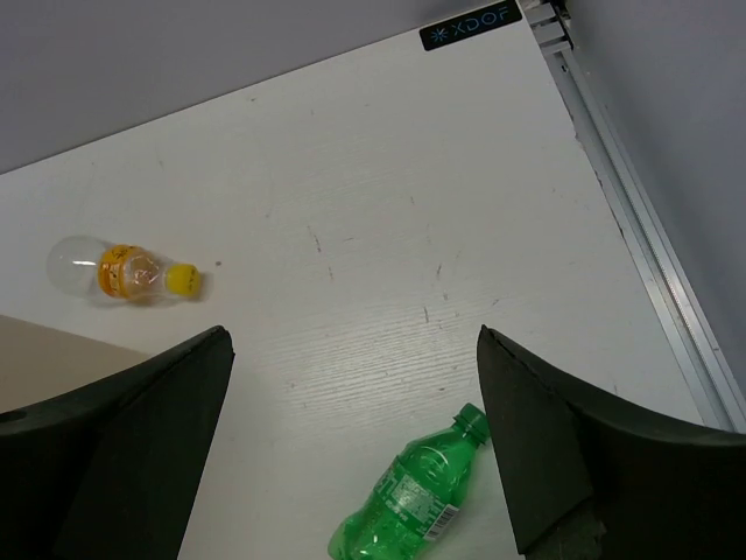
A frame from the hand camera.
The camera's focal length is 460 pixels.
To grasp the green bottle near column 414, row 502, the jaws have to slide right.
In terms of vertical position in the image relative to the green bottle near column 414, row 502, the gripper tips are further up.
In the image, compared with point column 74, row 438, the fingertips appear higher.
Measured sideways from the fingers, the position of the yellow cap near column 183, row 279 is 18.2 centimetres left.
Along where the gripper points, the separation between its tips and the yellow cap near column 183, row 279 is 20.6 centimetres.
